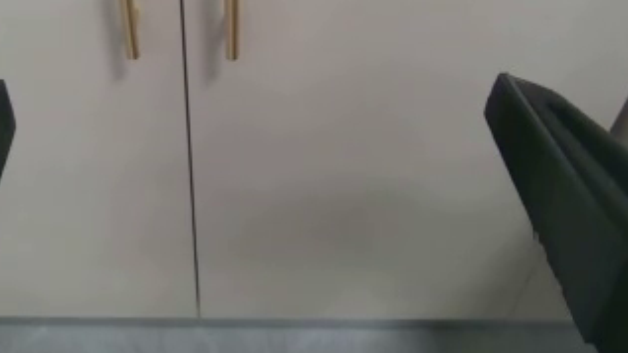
[INFO] depth margin the surface at (478,326) over the surface at (34,4): 0.537 meters
[INFO] estimated depth of the surface at (42,235): 0.640 meters
[INFO] the cabinet doors at pixel (191,20) range from camera: 0.476 meters
[INFO] extra camera distance the surface at (121,322) compared to the surface at (523,6): 0.394 meters
